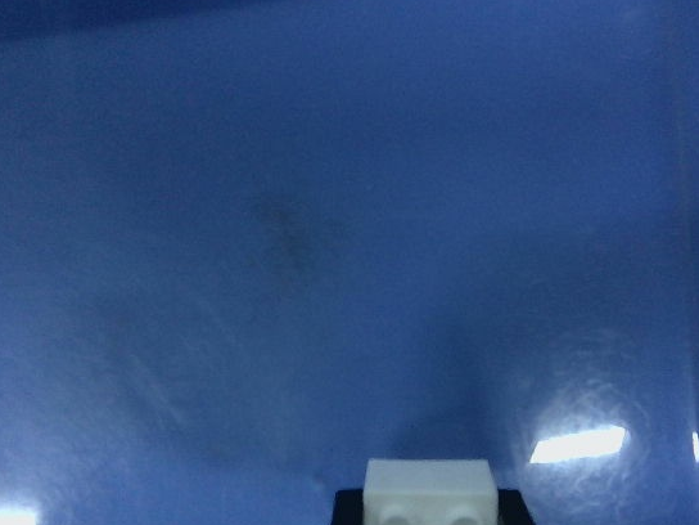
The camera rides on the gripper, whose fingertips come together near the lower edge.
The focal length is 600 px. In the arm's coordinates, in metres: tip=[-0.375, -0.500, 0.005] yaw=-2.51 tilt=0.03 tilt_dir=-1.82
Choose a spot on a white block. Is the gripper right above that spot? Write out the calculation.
White block: pixel (431, 511)
Going straight down, the gripper lands at: (433, 521)
Offset right in the picture ≈ -0.003 m
Offset up in the picture ≈ 0.013 m
Picture right, in the arm's axes = (cos(yaw), sin(yaw)) = (cos(-2.51), sin(-2.51)) = (-0.807, -0.590)
Picture up, in the arm's axes = (-sin(yaw), cos(yaw)) = (0.590, -0.807)
Move = offset right · picture right + offset up · picture up = -0.003 · (-0.807, -0.590) + 0.013 · (0.590, -0.807) = (0.010, -0.009) m
Goal = tip + move = (-0.375, -0.500) + (0.010, -0.009) = (-0.365, -0.509) m
Distance to move = √(0.010² + (-0.009)²) = 0.013 m
Lined up (within 0.02 m)? 0.013 < 0.02, so yes
